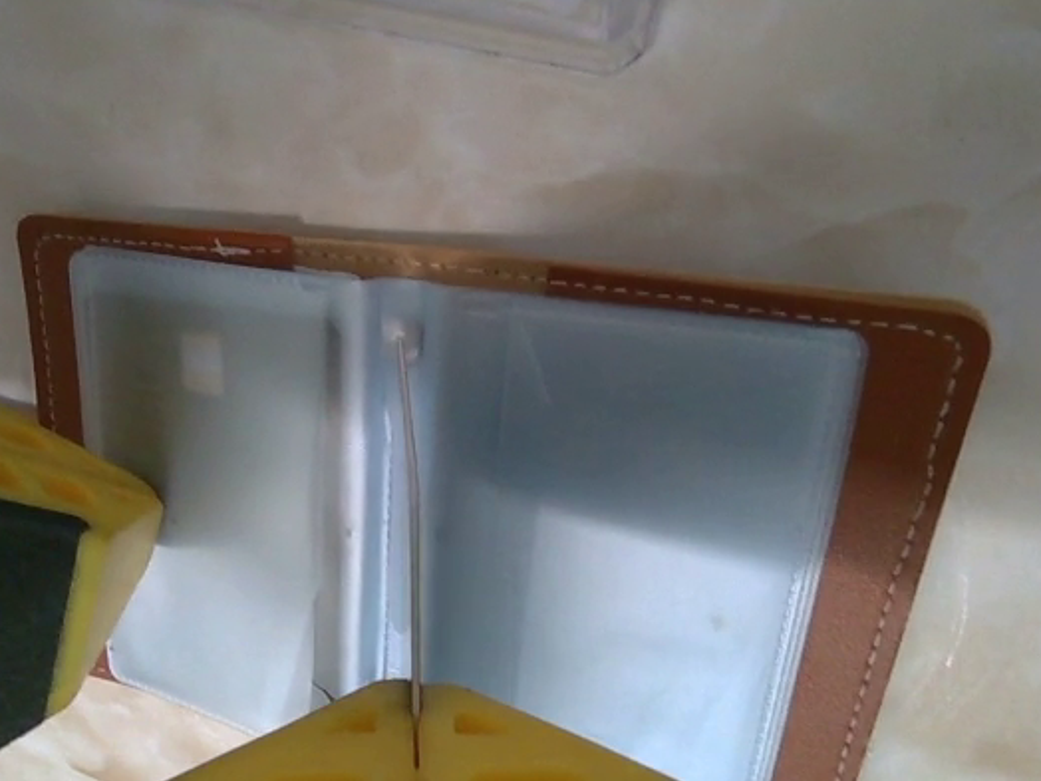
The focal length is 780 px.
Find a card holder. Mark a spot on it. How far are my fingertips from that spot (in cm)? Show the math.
Where the fingertips would meet: pixel (420, 723), depth ~ 9.3 cm
Card holder: pixel (686, 477), depth ~ 12.0 cm
Ahead = object depth - fingertip depth = 12.0 - 9.3 = 2.7 cm
Right of the fingertips ~ 4.1 cm
Down from the fingertips ~ -2.8 cm
Distance = sqrt(ahead**2 + right**2 + down**2) = sqrt(2.7**2 + 4.1**2 + (-2.8)**2) = 5.7 cm
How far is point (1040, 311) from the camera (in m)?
0.10
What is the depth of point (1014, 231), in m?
0.10
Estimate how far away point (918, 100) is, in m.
0.10
